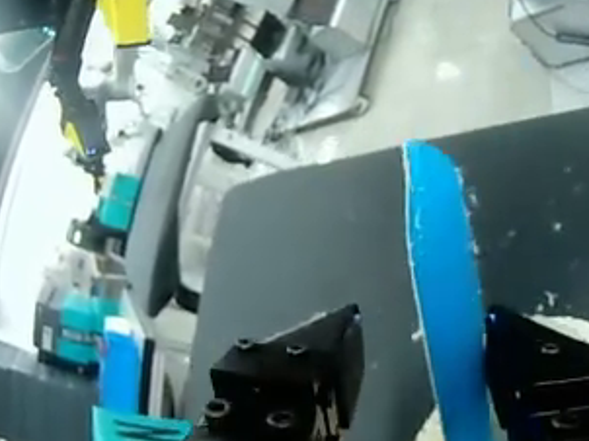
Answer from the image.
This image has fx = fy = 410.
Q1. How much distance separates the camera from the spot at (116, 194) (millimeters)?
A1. 2542 mm

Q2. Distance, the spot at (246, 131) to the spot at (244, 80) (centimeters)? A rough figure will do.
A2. 38 cm

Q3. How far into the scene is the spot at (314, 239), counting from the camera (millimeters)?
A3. 386 mm

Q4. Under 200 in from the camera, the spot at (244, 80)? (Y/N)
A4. Y

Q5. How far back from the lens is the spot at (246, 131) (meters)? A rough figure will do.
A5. 3.08 m

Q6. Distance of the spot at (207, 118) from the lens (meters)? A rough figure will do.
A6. 1.26 m

